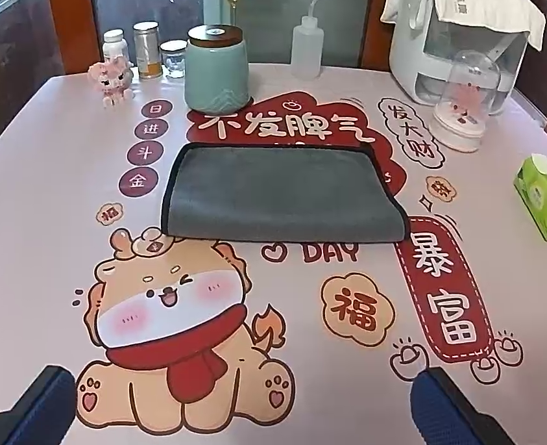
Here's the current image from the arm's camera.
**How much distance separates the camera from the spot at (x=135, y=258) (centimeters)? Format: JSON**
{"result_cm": 43.9}

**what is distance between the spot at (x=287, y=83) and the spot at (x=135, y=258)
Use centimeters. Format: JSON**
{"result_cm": 49.4}

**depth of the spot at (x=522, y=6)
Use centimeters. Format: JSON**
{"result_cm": 58.0}

